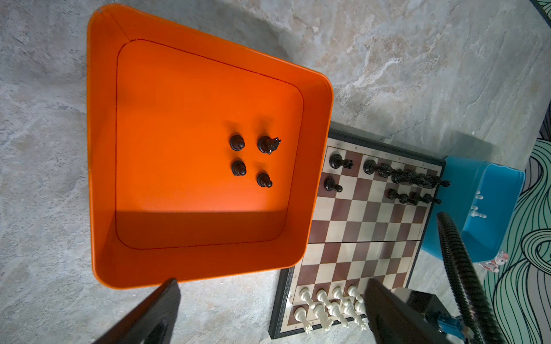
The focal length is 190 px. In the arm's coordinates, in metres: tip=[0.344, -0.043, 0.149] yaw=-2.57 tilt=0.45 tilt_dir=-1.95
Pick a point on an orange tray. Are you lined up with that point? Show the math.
Orange tray: pixel (209, 268)
Where the gripper would land: (225, 199)
Offset right in the picture ~ -0.024 m
Offset up in the picture ~ -0.047 m
Picture right, in the arm's axes = (cos(yaw), sin(yaw)) = (cos(-2.57), sin(-2.57)) = (-0.841, -0.541)
Picture up, in the arm's axes = (-sin(yaw), cos(yaw)) = (0.541, -0.841)
Move = offset right * picture right + offset up * picture up = -0.024 * (-0.841, -0.541) + (-0.047) * (0.541, -0.841) = (-0.005, 0.053) m
Target = tip + move = (0.344, -0.043) + (-0.005, 0.053) = (0.339, 0.010) m
Length of the move = sqrt((-0.005)**2 + 0.053**2) = 0.053 m
Lined up (within 0.02 m)? 0.053 >= 0.02, so no
